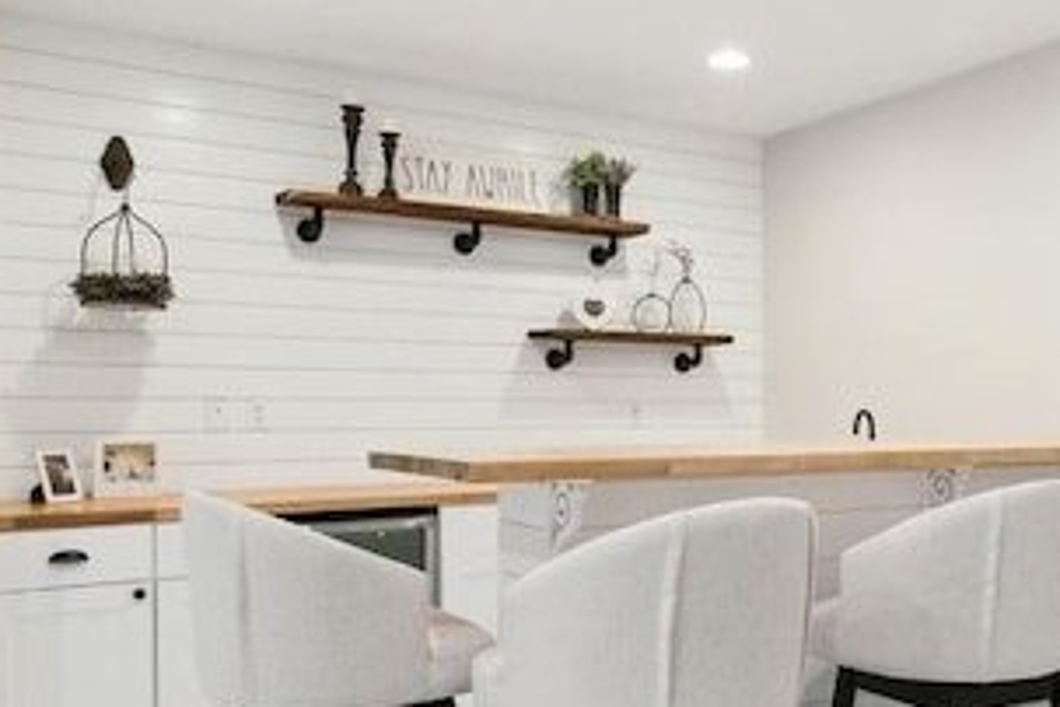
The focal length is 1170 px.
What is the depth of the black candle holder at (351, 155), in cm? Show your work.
Opposite edges: (351, 102), (351, 196)
Physical span ≈ 34.5 cm
Span in pixels = 196 − 102 = 94 px
Distance = focal length × physical span ÷ span in pixels = 1170 × 34.5 ÷ 94 = 429.4 cm
